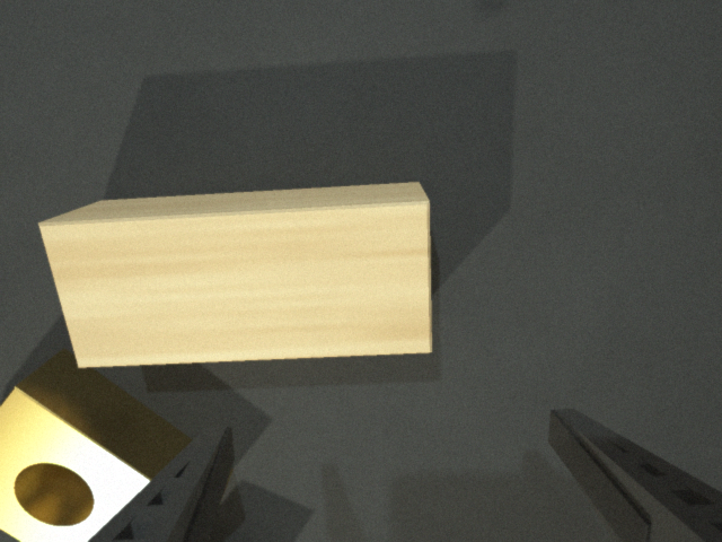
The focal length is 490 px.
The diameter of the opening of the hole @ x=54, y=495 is 0.03 meters.
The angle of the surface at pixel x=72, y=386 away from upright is 0 degrees.
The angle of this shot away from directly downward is 19 degrees.
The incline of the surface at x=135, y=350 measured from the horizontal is 0 degrees.
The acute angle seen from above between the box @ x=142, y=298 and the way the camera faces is 82 degrees.
